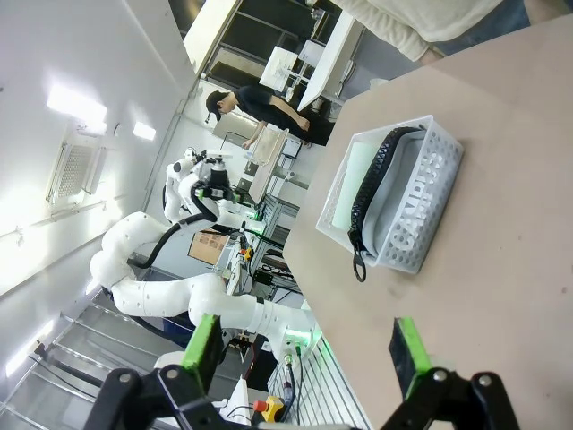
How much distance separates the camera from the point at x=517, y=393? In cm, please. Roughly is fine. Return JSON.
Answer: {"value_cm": 20}
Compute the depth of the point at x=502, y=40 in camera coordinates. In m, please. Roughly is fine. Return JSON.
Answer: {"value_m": 0.33}
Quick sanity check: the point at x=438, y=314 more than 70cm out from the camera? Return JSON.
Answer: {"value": false}
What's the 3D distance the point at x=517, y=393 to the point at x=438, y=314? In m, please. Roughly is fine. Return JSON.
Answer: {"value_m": 0.15}
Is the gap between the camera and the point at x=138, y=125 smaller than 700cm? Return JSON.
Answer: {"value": true}
